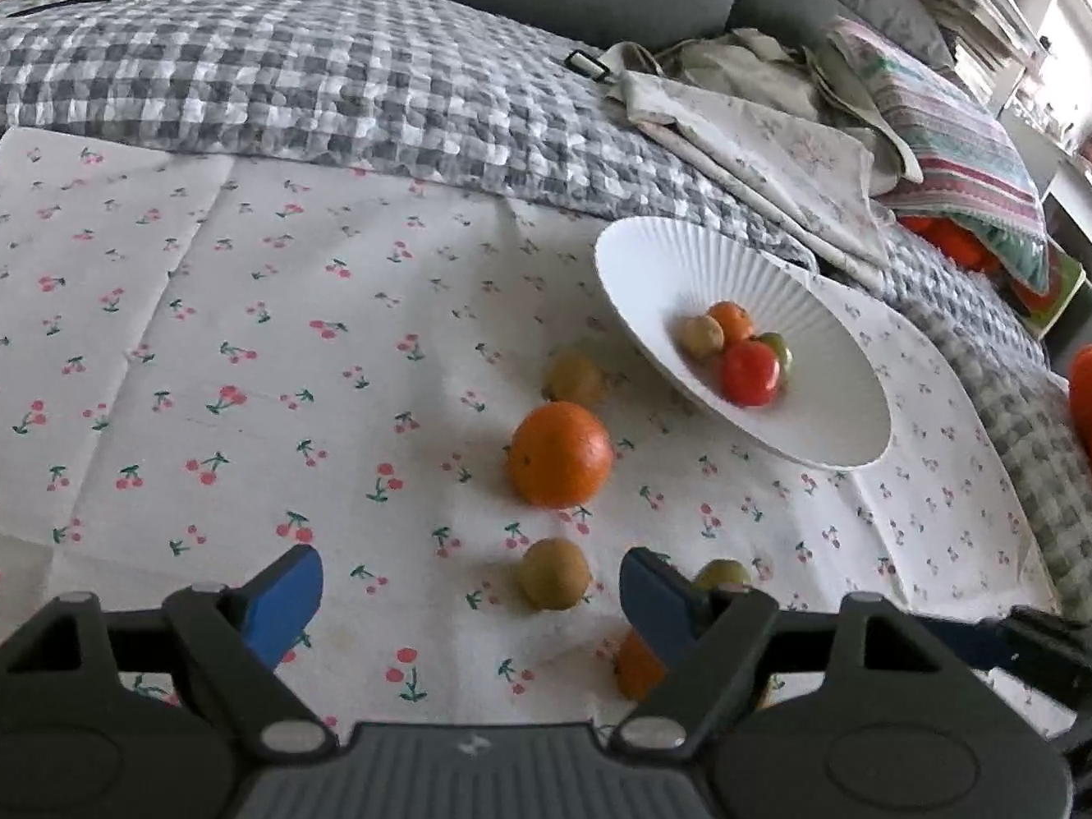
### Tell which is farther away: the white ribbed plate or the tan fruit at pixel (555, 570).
The white ribbed plate.

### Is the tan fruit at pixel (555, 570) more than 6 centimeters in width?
No.

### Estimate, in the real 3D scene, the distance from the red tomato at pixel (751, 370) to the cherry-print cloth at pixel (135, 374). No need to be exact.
31 centimeters.

